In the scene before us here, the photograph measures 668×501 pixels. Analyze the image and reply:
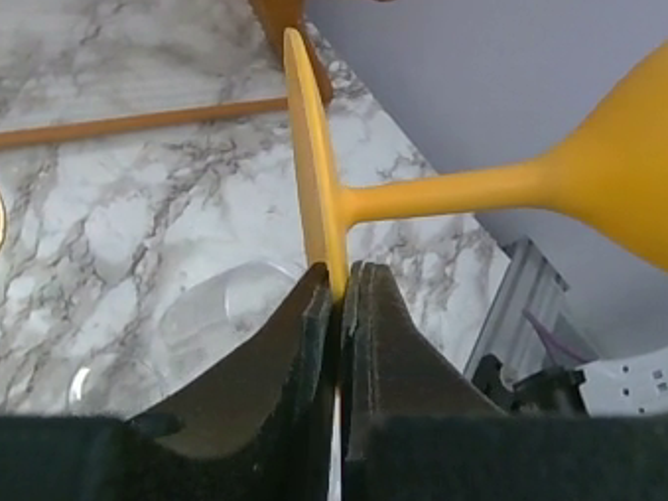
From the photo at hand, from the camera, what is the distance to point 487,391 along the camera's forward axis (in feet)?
2.617

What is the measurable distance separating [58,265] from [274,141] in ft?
0.860

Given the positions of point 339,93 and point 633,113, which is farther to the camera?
point 339,93

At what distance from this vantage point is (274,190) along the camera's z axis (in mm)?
721

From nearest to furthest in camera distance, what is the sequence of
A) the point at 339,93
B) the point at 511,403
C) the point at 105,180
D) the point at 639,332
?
the point at 105,180
the point at 511,403
the point at 339,93
the point at 639,332

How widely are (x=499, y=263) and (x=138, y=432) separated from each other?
907mm

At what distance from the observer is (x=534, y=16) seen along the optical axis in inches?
30.80

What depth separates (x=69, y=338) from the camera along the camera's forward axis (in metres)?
0.539

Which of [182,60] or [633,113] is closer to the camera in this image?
[633,113]

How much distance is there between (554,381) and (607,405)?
2.05 inches

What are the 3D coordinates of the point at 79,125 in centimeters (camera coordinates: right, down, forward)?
(-18.8, -9.3, 57.9)

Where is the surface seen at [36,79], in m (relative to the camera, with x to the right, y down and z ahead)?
(-0.228, -0.132, 0.599)

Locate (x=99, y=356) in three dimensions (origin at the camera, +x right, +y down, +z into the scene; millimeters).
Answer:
(-160, 71, 549)

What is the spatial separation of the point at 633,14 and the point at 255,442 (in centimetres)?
76.9

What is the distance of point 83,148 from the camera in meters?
0.604

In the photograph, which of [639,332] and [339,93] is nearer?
[339,93]

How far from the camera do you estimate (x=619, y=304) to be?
0.958m

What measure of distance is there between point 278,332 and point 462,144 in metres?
0.828

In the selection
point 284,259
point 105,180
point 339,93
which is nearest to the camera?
point 105,180

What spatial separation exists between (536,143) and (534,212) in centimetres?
10.7

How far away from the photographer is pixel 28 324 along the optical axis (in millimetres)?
523

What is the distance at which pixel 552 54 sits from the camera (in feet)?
2.610

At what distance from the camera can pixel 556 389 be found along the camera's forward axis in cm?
67.5
